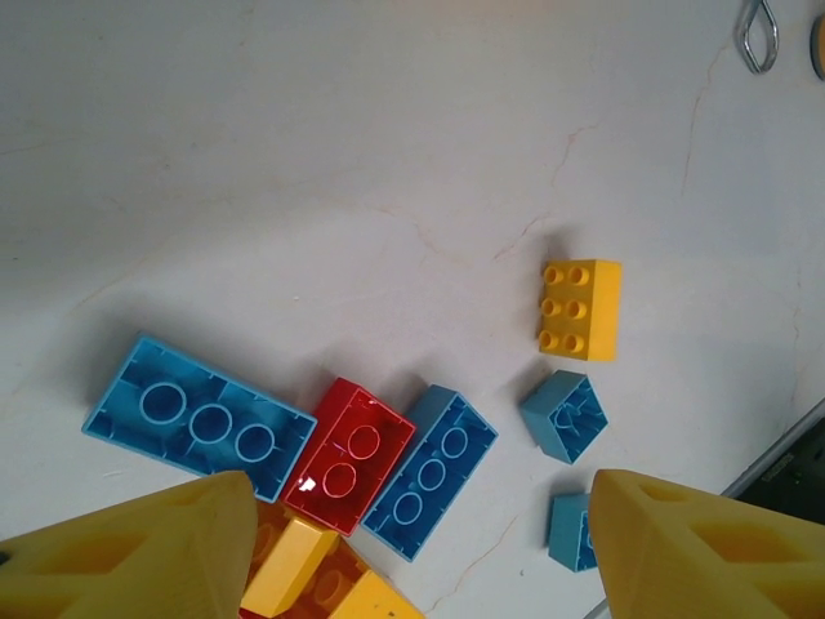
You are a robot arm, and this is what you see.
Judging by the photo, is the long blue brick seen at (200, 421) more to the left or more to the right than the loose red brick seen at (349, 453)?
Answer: Left.
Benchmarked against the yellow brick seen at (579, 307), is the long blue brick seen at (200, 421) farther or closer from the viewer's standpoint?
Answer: Closer.
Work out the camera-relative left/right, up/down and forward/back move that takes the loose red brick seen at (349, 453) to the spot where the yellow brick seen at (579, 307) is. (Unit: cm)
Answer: 10.1 centimeters right, 5.4 centimeters up, 5.1 centimeters forward.
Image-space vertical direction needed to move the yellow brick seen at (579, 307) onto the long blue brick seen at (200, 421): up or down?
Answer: Down.
